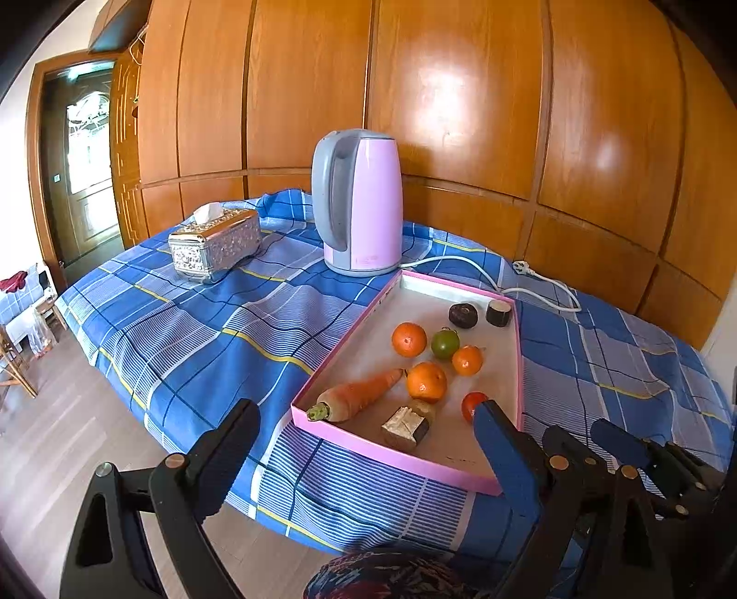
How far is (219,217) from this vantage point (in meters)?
0.472

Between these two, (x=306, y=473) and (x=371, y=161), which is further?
(x=371, y=161)

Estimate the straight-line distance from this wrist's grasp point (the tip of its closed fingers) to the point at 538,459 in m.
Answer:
0.082

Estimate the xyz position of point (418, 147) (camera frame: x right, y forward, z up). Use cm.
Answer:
(11.3, 52.5, 37.8)

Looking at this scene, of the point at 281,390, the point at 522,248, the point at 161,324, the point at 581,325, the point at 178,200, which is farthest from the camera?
the point at 178,200

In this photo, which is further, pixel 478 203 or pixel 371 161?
pixel 478 203

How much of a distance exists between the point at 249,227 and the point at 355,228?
0.236m

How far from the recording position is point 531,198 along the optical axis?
493 millimetres

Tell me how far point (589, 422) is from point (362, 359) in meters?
0.286

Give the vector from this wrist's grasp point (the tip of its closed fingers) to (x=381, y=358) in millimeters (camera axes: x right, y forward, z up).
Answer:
(17, 182, -7)

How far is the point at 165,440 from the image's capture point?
23.6cm

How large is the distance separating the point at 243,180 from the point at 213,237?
0.420 metres

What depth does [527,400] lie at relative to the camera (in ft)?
0.895

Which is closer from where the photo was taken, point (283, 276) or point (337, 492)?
point (337, 492)

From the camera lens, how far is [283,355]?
0.996 feet

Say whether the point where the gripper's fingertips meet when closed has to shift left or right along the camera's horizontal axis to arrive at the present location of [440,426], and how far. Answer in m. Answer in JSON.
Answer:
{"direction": "right", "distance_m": 0.068}

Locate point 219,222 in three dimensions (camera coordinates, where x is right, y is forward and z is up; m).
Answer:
(-0.271, 0.448, 0.181)

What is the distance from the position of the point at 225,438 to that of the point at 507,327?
0.385m

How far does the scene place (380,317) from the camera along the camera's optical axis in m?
0.374

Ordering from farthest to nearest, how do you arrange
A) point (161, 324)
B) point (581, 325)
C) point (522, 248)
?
1. point (522, 248)
2. point (581, 325)
3. point (161, 324)

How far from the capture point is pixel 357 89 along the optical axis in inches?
19.21

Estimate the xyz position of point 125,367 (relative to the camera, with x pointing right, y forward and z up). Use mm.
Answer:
(-321, 273, -61)

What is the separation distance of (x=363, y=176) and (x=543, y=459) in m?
0.415

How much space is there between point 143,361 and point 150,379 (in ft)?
0.117

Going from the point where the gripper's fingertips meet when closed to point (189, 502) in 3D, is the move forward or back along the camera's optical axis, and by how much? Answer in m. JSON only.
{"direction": "back", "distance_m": 0.076}

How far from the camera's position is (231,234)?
0.467 metres

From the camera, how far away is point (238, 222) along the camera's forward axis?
47.9cm
